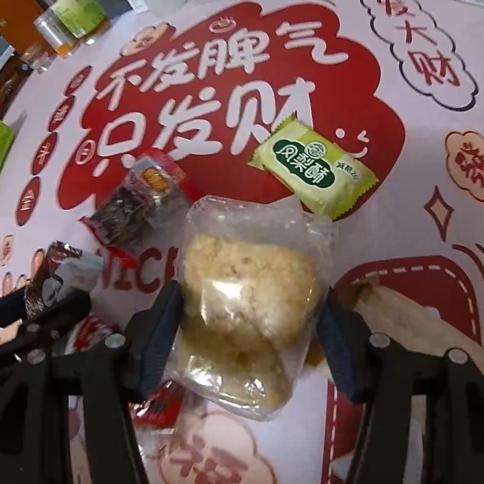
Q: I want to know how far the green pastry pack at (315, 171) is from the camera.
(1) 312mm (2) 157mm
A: (2) 157mm
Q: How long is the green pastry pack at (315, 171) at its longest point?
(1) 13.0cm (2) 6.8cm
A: (2) 6.8cm
